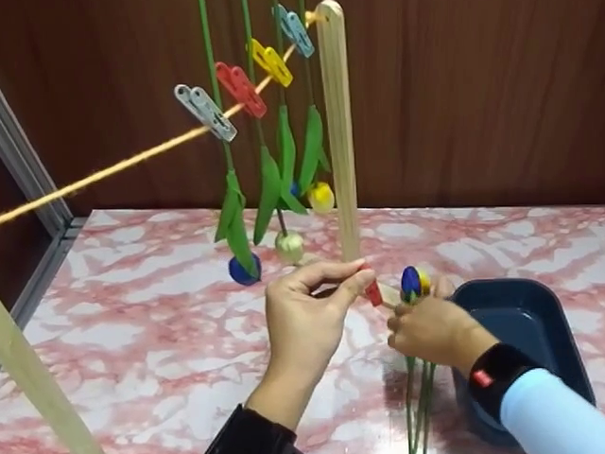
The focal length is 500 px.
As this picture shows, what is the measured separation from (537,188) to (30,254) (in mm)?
947

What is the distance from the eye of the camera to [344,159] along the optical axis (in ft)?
2.051

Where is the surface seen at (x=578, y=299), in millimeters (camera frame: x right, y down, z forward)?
(454, 120, 752)

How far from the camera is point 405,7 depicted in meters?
0.724

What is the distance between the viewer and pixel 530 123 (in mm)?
839

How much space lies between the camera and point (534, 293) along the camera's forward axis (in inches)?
27.54

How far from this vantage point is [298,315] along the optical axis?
45.8 centimetres

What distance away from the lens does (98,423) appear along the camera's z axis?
2.338ft

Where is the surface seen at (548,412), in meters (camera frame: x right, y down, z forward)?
(0.213, 0.163, 0.400)

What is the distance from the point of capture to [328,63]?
0.536 metres

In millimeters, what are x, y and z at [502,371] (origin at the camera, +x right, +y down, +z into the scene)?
(194, 142, 459)

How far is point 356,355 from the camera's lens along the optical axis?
0.731 metres

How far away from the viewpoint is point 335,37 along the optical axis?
0.510m

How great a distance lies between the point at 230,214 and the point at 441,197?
59.0cm
